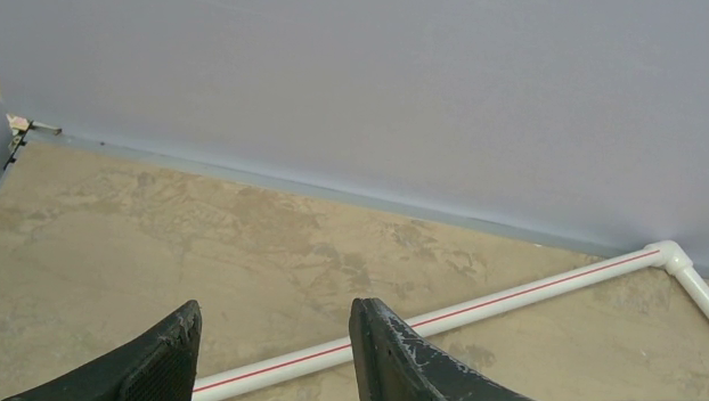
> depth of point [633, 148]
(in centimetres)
59.4
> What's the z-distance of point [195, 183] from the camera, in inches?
23.8
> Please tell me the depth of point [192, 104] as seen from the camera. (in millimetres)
562
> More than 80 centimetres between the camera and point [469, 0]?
no
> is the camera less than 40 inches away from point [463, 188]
yes
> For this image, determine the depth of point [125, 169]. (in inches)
23.1
